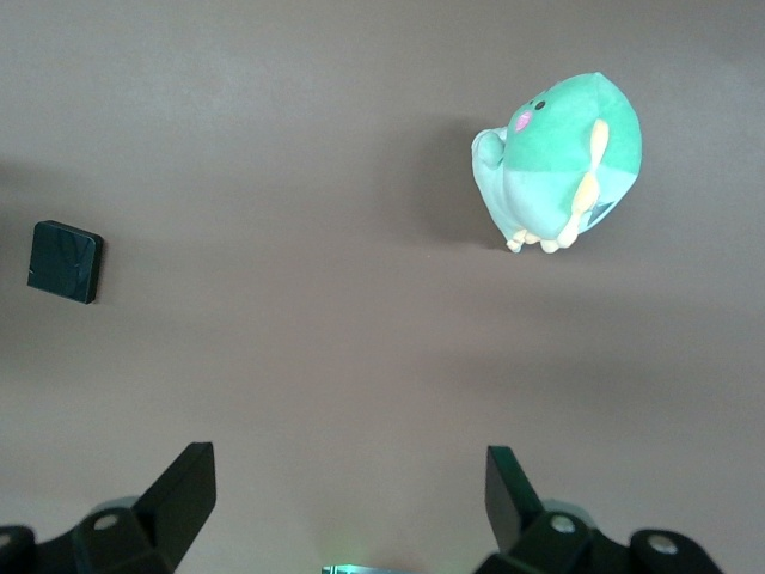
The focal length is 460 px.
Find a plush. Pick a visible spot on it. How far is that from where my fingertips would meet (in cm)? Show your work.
Where the fingertips would meet: pixel (355, 457), depth ≈ 16.4 cm
Plush: pixel (554, 172), depth ≈ 34.7 cm
Forward = object depth − fingertip depth = 34.7 − 16.4 = 18.3 cm
Right of the fingertips ≈ 13.8 cm
Down from the fingertips ≈ -14.7 cm
Distance = √(forward² + right² + down²) = √(18.3² + 13.8² + (-14.7)²) = 27.2 cm
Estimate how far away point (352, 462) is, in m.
0.602
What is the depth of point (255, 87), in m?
0.502
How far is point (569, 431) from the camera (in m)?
0.582
